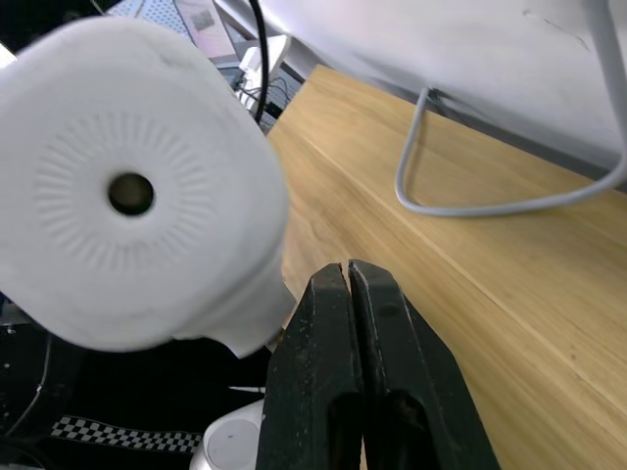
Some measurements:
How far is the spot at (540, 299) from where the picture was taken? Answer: About 23.9 centimeters
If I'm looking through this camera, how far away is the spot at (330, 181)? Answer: About 43.2 centimeters
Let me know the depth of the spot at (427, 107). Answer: About 38.1 centimeters
